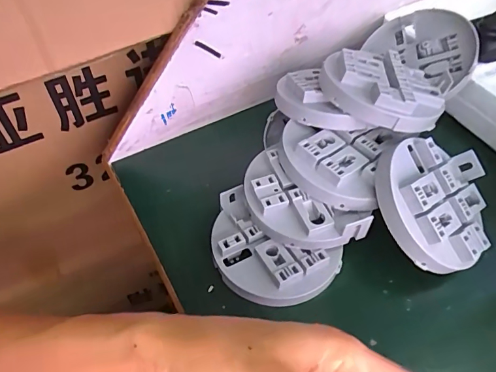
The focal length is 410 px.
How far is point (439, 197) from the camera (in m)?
0.293
